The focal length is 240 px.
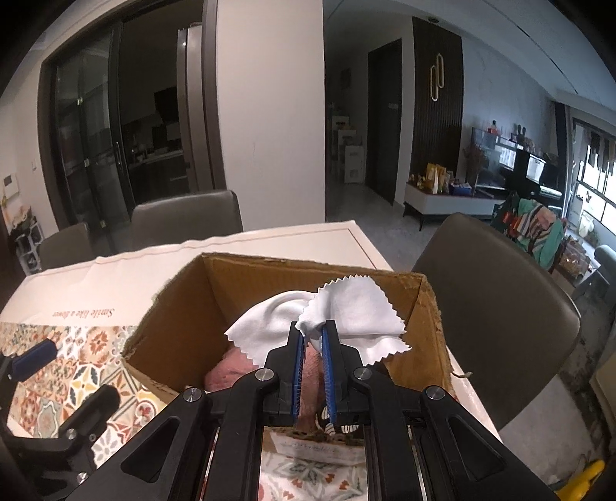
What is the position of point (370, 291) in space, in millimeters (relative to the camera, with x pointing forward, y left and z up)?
(134, -34, -15)

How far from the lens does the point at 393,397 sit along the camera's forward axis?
0.202 ft

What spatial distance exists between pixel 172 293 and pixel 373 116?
347.3 cm

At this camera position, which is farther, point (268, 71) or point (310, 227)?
point (268, 71)

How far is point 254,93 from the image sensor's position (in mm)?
995

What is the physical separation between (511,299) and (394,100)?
112.38 inches

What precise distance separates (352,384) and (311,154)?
4.488 feet

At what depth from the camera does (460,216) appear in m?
0.391

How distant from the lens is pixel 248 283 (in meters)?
0.242

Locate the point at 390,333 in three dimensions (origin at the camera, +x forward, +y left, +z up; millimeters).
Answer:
(122, -43, -37)

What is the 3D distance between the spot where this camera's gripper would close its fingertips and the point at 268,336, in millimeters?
25

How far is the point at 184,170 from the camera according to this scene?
2766mm

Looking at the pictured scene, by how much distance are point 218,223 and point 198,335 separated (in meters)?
0.419

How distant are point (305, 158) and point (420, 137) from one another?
1.505 metres

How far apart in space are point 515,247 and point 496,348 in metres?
0.169

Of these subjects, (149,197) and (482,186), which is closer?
(482,186)

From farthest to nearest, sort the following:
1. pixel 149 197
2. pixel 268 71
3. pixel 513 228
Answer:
pixel 149 197 → pixel 268 71 → pixel 513 228

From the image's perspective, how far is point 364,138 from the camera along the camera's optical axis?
3.080 meters

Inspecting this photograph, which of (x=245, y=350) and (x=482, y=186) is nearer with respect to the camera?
(x=245, y=350)

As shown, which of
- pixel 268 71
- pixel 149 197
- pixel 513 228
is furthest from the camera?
pixel 149 197

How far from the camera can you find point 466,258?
0.366 metres

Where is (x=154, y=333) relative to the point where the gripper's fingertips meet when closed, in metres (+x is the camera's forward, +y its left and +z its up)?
(0.037, 0.137, -0.023)

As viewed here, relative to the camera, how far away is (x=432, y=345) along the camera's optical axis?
0.489 feet

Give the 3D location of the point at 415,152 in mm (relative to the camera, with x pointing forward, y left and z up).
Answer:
(2068, -1071, 1157)

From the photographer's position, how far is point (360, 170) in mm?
3319

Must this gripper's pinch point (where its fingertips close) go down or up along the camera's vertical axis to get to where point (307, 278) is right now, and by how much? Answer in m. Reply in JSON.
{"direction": "up", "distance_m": 0.024}

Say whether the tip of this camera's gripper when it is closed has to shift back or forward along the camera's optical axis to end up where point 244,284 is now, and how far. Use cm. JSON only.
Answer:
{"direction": "forward", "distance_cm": 11.4}
